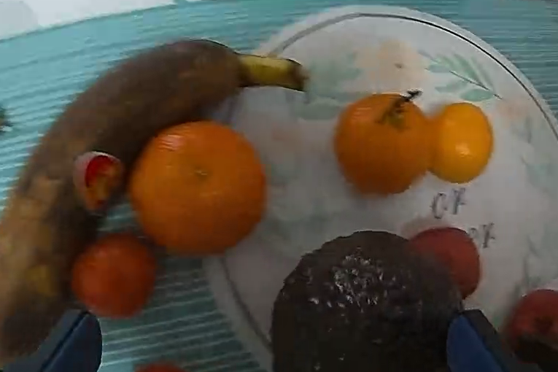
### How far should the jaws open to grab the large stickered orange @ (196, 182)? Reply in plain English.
About 0.045 meters across.

